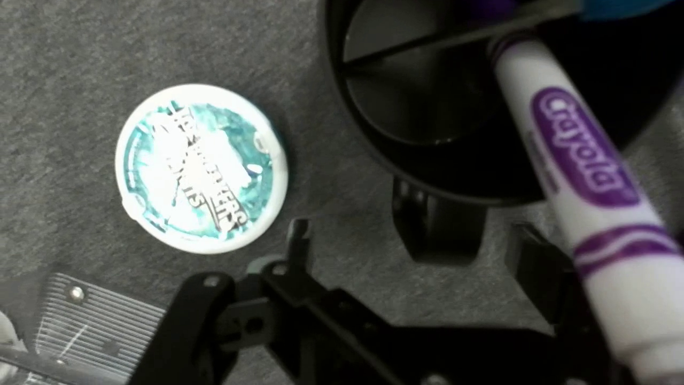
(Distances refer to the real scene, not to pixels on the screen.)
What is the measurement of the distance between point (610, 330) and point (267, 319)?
0.08m

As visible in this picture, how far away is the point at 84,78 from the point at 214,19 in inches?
2.73

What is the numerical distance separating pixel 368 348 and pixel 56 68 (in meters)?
0.20

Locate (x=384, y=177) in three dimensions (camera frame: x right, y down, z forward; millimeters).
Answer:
(21, -9, 195)

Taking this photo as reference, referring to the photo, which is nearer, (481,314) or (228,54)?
(228,54)

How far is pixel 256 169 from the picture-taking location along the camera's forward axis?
0.17 m

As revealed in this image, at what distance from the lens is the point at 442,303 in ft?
0.70

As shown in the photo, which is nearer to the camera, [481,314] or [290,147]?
[290,147]

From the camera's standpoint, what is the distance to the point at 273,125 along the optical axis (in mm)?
191

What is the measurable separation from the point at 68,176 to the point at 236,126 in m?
0.10

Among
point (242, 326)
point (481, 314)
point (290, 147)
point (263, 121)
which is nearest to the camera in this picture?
point (242, 326)

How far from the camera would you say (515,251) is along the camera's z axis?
0.16 m

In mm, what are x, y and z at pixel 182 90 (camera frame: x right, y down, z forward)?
(-69, -45, 169)

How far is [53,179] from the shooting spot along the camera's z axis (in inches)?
7.80

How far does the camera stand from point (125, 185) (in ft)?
0.58

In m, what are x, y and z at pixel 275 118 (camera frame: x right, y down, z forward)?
(-0.032, -0.037, 0.189)

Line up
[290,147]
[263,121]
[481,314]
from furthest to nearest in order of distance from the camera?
[481,314] → [290,147] → [263,121]

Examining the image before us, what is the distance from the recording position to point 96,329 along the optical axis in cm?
21.2

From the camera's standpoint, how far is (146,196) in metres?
0.18

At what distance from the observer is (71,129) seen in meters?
0.19

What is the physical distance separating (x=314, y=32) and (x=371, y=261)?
0.380 feet

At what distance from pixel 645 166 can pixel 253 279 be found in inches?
7.91
